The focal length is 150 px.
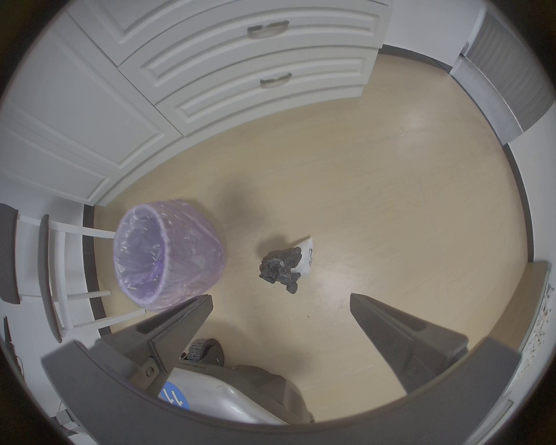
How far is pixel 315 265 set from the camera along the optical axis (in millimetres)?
443

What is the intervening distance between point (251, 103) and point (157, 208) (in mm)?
484

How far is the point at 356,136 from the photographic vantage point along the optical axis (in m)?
0.49

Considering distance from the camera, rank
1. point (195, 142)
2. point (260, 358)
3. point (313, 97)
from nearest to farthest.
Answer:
point (260, 358) < point (313, 97) < point (195, 142)

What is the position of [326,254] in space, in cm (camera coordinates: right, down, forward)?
(15.0, 9.5, 44.4)

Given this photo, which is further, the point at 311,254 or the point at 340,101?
the point at 340,101

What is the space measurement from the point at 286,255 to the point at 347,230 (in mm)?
250

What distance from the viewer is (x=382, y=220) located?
1.432 ft

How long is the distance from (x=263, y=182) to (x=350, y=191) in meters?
0.30

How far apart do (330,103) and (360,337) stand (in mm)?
920

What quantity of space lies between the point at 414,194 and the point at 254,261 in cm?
62.7

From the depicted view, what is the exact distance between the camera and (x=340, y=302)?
41.6cm

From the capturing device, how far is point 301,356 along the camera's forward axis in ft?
1.31

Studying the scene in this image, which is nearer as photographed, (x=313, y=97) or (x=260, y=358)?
(x=260, y=358)

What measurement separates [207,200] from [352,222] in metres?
0.51

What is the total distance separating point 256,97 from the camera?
44.3 cm

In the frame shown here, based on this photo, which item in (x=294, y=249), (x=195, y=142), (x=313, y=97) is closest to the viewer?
(x=294, y=249)

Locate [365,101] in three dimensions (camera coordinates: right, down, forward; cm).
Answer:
(40.9, -56.4, 51.4)

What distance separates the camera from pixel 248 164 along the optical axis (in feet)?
1.71

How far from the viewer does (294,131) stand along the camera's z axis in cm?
52.3

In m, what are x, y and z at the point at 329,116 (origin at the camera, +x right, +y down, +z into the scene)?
(0.211, -0.435, 0.517)

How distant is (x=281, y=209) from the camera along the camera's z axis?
482 millimetres

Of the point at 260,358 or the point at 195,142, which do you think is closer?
the point at 260,358
